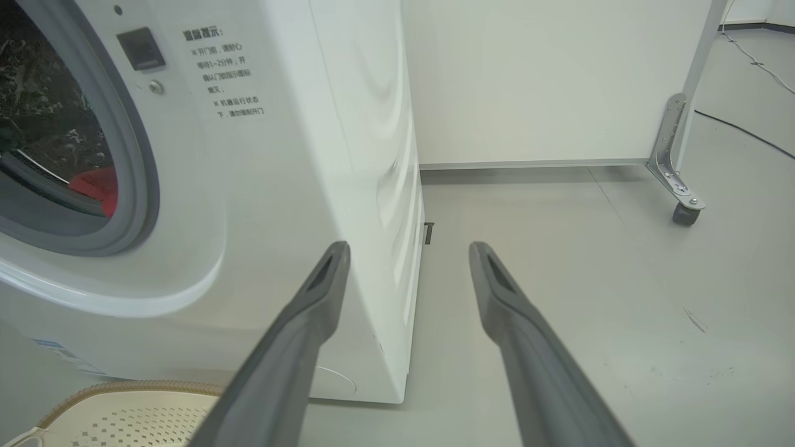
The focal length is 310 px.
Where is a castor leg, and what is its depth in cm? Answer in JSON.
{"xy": [683, 197], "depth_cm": 60.8}
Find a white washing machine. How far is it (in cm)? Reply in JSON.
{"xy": [299, 185], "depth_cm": 19.2}
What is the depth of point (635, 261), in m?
0.563
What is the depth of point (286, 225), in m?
0.213
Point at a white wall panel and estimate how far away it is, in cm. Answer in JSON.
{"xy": [528, 81], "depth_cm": 64.2}
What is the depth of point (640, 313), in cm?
47.7
